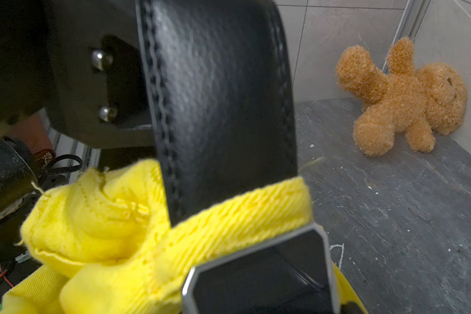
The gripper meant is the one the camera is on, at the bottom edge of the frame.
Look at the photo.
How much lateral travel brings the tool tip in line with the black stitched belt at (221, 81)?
Roughly 13 millimetres to the left for the black stitched belt at (221, 81).
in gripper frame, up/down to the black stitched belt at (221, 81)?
Approximately 74 millimetres up.
